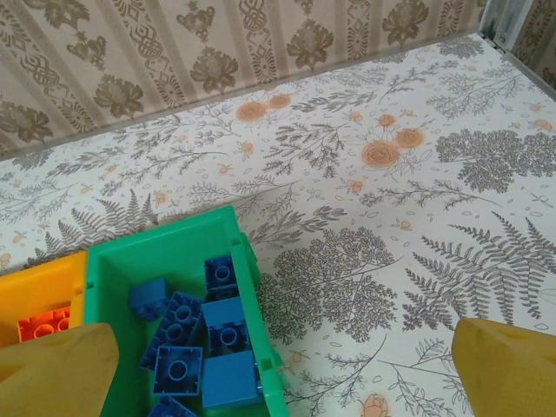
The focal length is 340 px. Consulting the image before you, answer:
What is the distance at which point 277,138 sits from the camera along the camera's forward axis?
41.9 cm

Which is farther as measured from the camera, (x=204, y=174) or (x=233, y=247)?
(x=204, y=174)

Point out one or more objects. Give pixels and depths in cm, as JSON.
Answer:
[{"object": "green bin", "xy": [253, 304], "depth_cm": 22.3}, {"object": "orange-red lego", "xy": [43, 326], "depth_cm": 27.6}]

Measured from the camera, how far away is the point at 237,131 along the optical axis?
1.433 feet

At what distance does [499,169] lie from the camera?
34.6 cm

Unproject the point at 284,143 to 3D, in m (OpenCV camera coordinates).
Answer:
(0.005, -0.078, 0.412)

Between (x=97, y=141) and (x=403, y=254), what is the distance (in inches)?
16.60

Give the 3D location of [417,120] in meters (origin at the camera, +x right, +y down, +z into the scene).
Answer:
(0.163, -0.105, 0.402)

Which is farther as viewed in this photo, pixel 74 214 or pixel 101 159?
pixel 101 159

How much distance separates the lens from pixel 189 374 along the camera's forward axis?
9.58 inches

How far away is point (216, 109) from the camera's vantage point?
46.9 cm

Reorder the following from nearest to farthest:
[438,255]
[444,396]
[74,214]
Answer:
[444,396]
[438,255]
[74,214]

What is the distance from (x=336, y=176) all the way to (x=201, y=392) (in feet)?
0.795

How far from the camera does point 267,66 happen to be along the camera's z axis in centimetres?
49.5

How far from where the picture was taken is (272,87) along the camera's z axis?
0.479 metres

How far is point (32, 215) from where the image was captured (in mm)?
406

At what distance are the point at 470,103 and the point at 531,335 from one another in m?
0.401

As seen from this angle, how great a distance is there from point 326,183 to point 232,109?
0.186 meters
